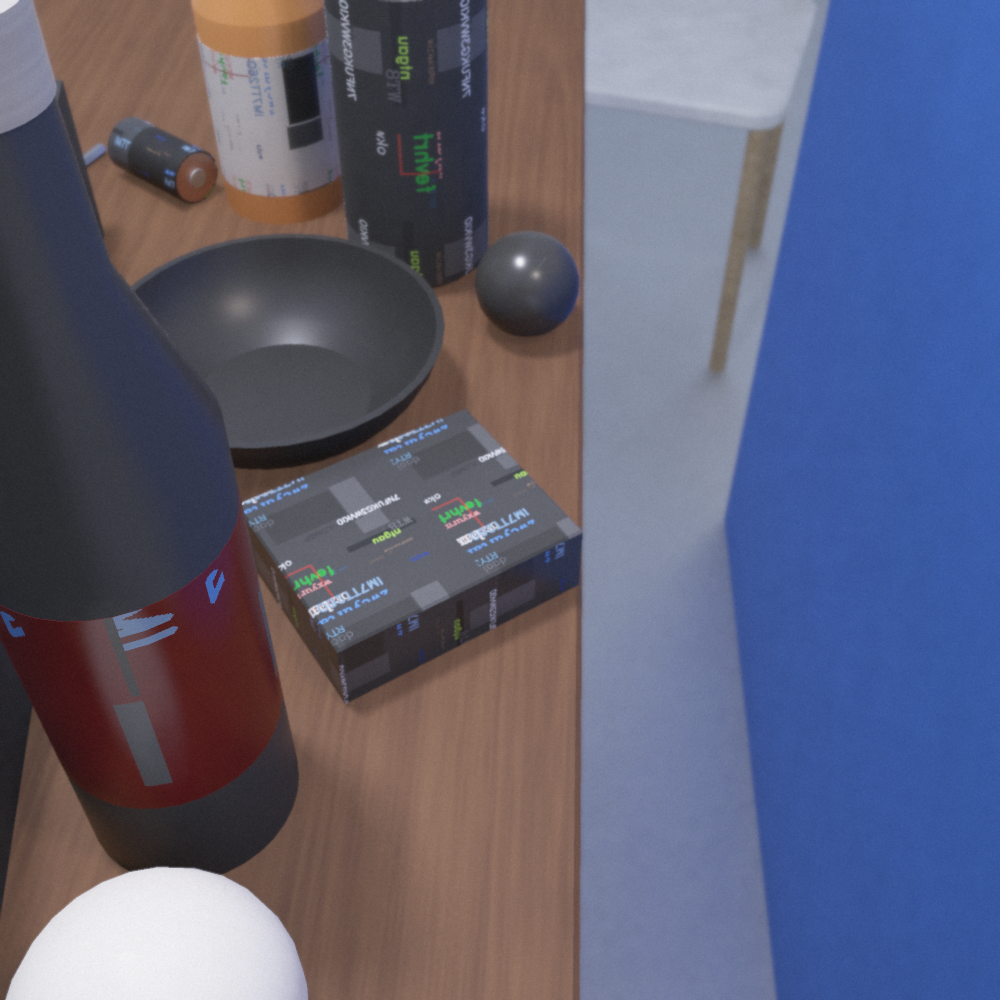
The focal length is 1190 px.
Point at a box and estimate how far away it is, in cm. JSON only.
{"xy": [410, 551], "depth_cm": 37.5}
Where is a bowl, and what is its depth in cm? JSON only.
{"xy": [299, 340], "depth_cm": 48.6}
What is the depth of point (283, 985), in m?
0.258
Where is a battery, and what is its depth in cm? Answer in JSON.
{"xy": [162, 160], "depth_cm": 55.2}
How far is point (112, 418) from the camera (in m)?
0.222
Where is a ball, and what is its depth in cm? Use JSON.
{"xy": [527, 283], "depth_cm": 46.5}
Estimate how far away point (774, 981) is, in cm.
124.8
